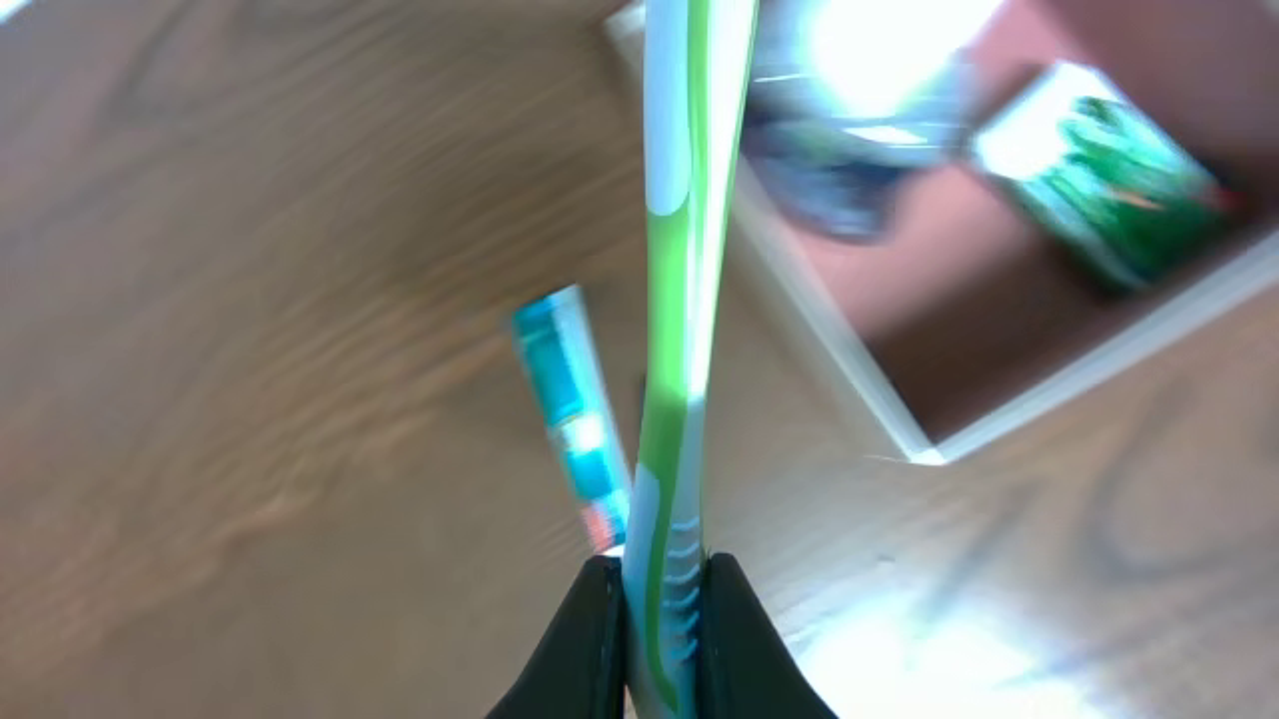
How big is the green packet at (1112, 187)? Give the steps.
True span ≈ 9.6 cm
Edges: (1017, 98), (1190, 259)
Span in pixels = sqrt((1190 - 1017)^2 + (259 - 98)^2) = 236 px
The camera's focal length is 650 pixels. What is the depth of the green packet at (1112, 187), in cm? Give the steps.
Depth = focal length * true span / span in pixels = 650 * 9.6 / 236 = 26.4 cm
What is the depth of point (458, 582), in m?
0.309
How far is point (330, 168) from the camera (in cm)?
34.2
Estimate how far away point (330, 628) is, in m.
0.313
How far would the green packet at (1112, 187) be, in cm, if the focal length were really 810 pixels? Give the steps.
Depth = focal length * true span / span in pixels = 810 * 9.6 / 236 = 32.9 cm
